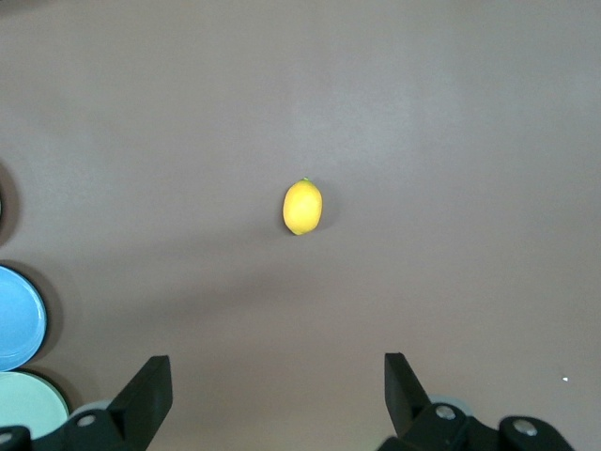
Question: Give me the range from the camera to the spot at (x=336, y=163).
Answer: ~61.4 centimeters

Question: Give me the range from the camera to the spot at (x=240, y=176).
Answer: ~61.7 centimeters

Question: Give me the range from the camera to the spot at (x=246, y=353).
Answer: ~66.0 centimeters

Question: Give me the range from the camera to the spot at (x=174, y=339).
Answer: ~65.7 centimeters

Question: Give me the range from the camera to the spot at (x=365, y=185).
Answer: ~61.9 centimeters

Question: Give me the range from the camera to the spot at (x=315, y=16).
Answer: ~58.1 centimeters

